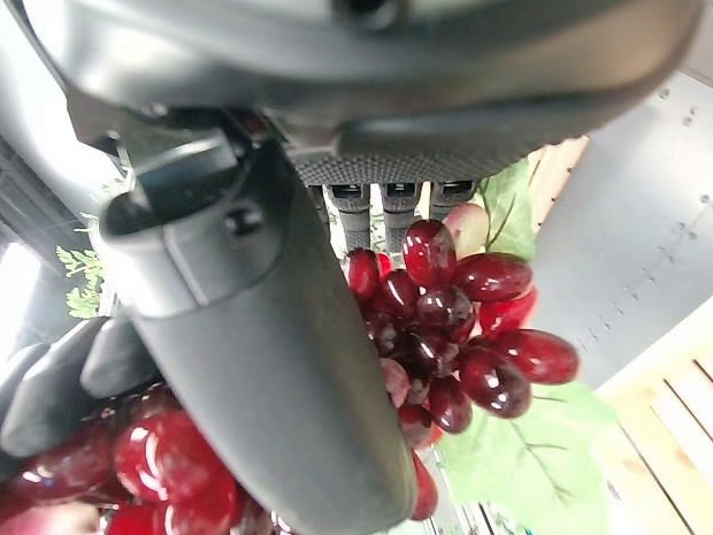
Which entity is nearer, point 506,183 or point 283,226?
point 283,226

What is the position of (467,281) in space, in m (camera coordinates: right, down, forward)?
(0.034, 0.004, 0.109)

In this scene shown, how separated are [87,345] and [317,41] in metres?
0.090

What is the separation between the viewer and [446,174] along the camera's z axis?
78 millimetres

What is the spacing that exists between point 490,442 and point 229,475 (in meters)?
0.100

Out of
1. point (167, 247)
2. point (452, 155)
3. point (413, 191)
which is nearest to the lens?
point (167, 247)

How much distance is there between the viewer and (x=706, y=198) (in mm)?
409

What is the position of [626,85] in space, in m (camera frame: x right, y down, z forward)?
(0.037, -0.025, 0.049)

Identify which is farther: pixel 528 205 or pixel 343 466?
pixel 528 205

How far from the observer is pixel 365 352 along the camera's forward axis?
0.201 feet

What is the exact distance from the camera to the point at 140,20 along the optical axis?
3.8 centimetres

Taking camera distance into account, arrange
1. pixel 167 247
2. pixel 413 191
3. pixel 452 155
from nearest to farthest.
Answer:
pixel 167 247, pixel 452 155, pixel 413 191

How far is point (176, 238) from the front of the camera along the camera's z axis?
4.4 centimetres

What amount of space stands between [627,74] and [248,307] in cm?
6.0

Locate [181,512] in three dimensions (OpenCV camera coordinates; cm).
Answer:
(-3.8, 5.3, 7.4)

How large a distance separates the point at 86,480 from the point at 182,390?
79mm

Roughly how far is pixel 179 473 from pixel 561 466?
13.0cm

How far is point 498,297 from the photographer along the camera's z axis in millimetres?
110

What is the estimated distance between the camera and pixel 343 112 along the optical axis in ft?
0.167

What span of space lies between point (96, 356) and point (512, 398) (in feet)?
0.358

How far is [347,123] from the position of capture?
0.054 metres

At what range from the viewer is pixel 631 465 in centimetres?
48.4
